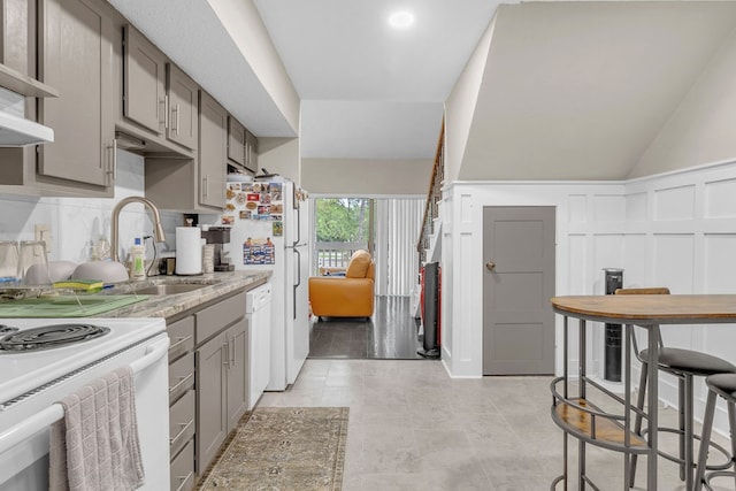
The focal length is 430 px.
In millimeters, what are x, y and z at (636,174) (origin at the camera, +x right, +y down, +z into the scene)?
(2278, -605, 3658)

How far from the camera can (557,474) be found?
2.24m

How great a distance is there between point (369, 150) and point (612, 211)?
4274 millimetres

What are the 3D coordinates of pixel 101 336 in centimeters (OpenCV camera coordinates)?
(-73, 25, 119)

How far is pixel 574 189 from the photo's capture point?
3.79 meters

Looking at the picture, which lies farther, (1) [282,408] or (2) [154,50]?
(1) [282,408]

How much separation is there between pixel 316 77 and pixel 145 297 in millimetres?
2555

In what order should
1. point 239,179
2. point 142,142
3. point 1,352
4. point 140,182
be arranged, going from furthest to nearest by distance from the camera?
point 239,179, point 140,182, point 142,142, point 1,352

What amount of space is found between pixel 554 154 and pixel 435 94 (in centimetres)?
124

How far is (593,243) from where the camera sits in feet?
12.5

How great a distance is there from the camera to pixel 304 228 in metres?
4.10

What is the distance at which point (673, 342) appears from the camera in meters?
3.12

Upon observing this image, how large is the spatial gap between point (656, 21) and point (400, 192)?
517 cm

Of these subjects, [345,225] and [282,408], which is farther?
[345,225]

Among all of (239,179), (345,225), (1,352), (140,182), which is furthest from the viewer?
(345,225)

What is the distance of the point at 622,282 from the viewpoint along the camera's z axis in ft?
11.7

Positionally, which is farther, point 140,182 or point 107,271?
point 140,182

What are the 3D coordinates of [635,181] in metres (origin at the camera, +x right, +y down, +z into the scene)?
(2.23, -0.54, 3.60)

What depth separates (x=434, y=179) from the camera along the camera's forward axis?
494cm

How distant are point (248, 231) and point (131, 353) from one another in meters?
2.20

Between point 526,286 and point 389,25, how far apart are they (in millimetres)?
2402

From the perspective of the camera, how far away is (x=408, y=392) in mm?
3387

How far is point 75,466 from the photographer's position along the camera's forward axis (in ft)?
3.01
